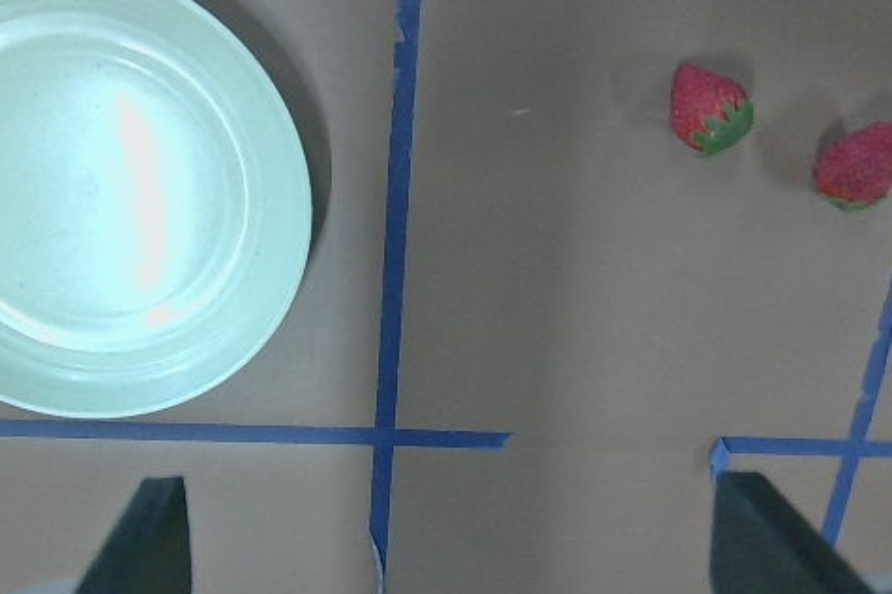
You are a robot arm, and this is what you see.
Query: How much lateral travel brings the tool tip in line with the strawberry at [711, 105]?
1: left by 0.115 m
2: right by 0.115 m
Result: 2
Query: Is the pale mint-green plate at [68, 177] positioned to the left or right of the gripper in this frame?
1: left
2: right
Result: 1
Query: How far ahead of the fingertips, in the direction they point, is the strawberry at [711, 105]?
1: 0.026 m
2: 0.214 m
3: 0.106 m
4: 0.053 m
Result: 2
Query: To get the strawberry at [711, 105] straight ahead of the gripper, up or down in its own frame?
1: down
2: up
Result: 2
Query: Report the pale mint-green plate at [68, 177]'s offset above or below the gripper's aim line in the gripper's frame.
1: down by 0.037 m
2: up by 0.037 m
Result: 2
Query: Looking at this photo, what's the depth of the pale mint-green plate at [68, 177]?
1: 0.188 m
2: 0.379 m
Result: 2
